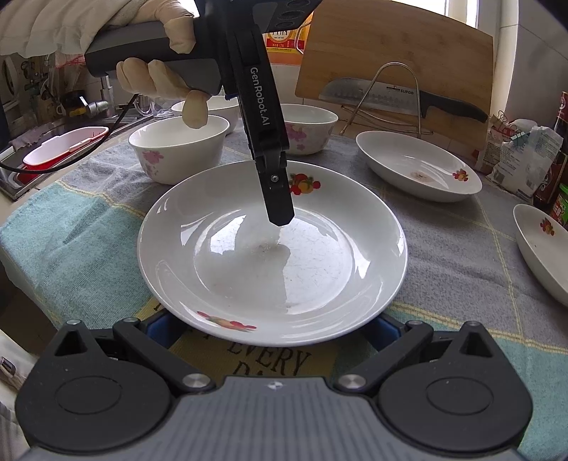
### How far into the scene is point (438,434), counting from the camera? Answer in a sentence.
The camera is 3.4 centimetres from point (438,434).

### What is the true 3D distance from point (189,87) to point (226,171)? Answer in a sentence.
I get 7.3 centimetres.

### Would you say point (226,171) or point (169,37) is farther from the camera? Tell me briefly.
Point (226,171), by depth.

